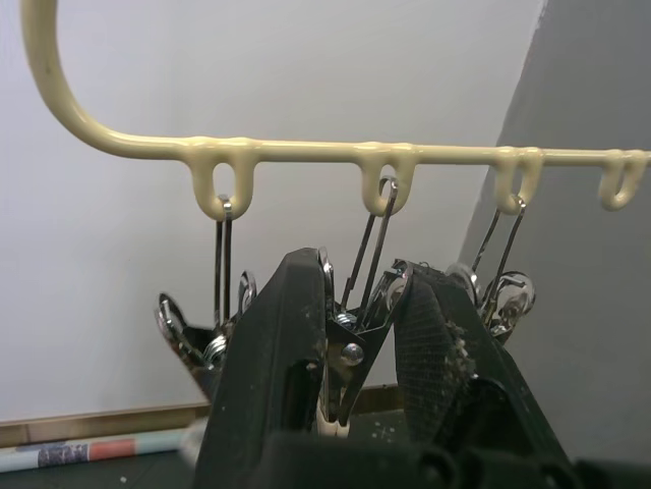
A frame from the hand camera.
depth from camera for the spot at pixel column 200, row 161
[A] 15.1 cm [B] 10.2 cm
B
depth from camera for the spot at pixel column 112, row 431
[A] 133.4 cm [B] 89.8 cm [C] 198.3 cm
B
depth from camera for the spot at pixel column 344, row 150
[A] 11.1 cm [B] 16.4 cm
A
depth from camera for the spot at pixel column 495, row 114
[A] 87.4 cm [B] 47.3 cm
A
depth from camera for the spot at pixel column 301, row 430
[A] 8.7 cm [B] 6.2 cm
B
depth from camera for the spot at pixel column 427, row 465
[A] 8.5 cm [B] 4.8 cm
B
